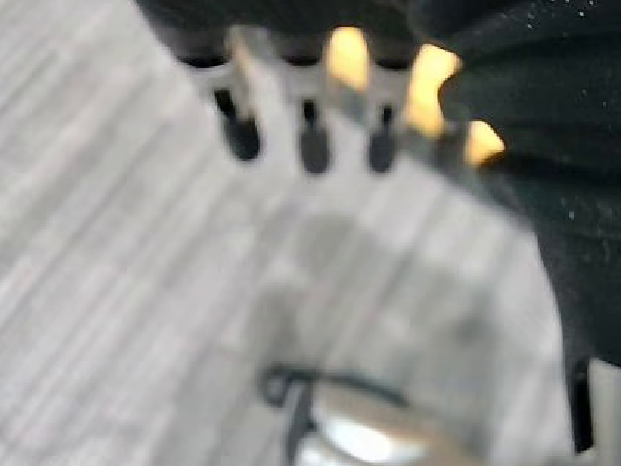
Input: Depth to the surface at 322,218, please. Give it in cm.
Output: roughly 58.6 cm
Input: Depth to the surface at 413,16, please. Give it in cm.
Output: roughly 7.6 cm
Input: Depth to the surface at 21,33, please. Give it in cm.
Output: roughly 64.0 cm
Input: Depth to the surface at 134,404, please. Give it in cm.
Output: roughly 51.5 cm
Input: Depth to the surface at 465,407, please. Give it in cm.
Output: roughly 53.0 cm
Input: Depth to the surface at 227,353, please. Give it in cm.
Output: roughly 53.4 cm
